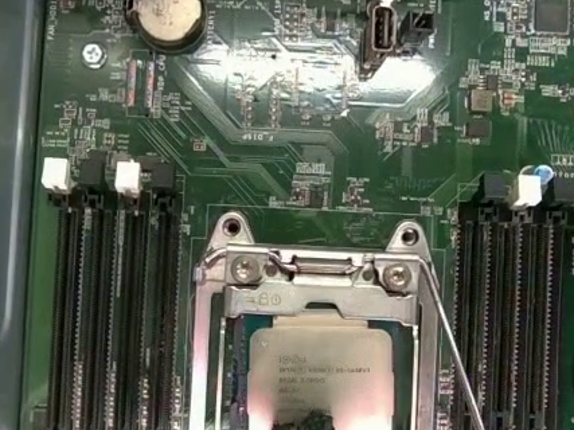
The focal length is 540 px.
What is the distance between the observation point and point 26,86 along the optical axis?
161 mm

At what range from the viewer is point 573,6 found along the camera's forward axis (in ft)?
0.586

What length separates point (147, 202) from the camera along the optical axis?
16.1 cm

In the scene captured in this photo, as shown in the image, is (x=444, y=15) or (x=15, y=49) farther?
(x=444, y=15)

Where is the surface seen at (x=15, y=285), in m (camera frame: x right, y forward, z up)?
(-0.082, 0.157, -0.021)

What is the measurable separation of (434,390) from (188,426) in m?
0.077

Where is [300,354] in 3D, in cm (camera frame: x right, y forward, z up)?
(0.4, 15.9, -4.2)

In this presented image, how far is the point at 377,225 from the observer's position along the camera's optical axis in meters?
0.170

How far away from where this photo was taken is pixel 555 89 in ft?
0.580

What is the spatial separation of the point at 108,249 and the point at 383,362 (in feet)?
0.297

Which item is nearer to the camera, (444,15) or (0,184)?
(0,184)

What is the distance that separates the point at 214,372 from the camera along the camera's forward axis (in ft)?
0.532

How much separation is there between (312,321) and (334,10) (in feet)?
0.326

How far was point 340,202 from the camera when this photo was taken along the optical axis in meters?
0.170

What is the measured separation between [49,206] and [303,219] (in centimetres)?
7.9

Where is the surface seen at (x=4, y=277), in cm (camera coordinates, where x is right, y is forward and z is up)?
(-8.3, 15.2, -1.8)

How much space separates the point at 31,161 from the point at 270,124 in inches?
2.99

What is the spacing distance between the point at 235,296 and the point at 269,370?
2.4 centimetres

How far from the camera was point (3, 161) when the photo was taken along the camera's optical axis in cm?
15.0

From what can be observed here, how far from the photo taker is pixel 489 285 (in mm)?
168
